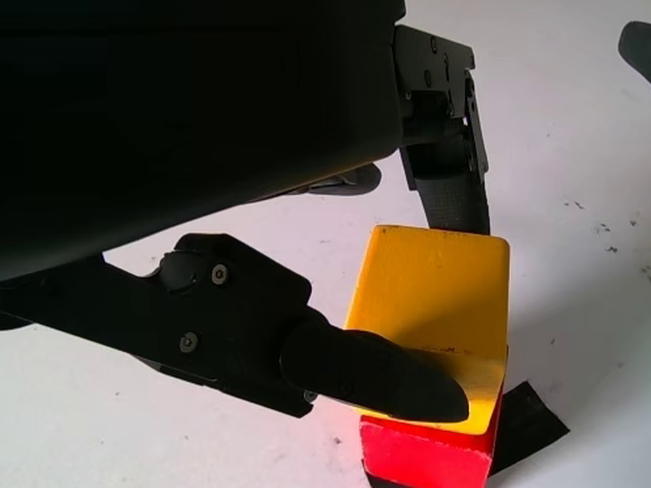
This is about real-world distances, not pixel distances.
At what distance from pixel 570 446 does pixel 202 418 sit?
0.159 meters

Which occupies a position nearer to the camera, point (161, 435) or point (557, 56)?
point (161, 435)

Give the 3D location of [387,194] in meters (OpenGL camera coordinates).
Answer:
(0.038, 0.031, -0.318)

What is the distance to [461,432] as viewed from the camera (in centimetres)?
16.4

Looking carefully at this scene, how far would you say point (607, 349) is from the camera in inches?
9.03

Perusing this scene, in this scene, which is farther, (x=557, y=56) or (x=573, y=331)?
(x=557, y=56)

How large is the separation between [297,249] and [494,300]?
167 mm

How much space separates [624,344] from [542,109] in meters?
0.195

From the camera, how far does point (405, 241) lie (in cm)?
15.5

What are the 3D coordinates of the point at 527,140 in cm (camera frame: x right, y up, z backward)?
(13.6, 7.0, -34.0)

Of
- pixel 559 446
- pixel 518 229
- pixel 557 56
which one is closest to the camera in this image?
pixel 559 446

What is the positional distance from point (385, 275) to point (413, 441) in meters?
0.063

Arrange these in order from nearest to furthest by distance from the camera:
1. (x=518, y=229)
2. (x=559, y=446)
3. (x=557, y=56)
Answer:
(x=559, y=446) → (x=518, y=229) → (x=557, y=56)

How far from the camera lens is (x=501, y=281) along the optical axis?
14.4cm

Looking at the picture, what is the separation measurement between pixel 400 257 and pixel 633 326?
15.5 centimetres

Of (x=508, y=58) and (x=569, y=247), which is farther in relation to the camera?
(x=508, y=58)

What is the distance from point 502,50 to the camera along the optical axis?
0.420 m

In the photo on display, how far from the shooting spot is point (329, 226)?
305 mm

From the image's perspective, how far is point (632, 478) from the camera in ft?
0.625

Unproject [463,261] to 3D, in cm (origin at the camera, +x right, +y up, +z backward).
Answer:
(4.0, -0.5, -14.8)

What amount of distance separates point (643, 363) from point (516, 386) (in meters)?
0.060

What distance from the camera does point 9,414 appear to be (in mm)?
245

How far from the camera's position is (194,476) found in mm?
214
